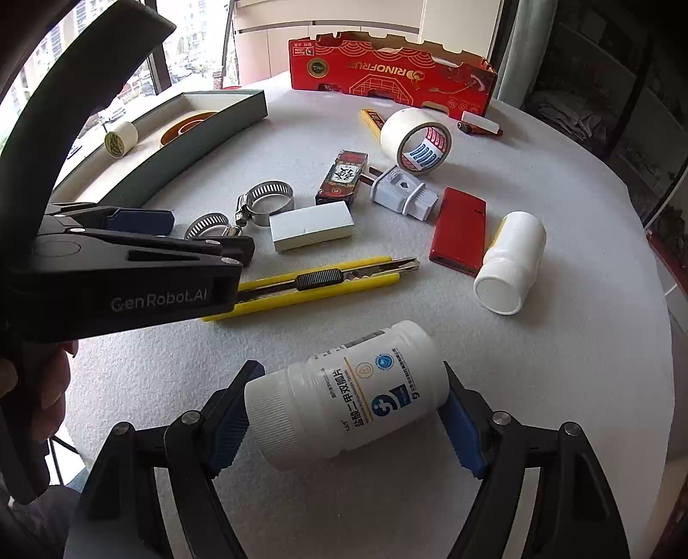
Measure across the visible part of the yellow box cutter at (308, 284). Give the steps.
Real size ≈ 1.6 cm
Opposite edges: (306, 270), (312, 300)
Size in the image = √((312 − 306)² + (300 − 270)²) = 31 px
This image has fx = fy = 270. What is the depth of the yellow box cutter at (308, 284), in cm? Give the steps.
Distance = focal length × real size / size in the image = 270 × 1.6 / 31 = 13.9 cm
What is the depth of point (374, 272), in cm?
14.3
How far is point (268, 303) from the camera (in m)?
0.130
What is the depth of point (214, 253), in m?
0.105
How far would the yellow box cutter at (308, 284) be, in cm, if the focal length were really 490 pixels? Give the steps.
Distance = focal length × real size / size in the image = 490 × 1.6 / 31 = 25.3 cm
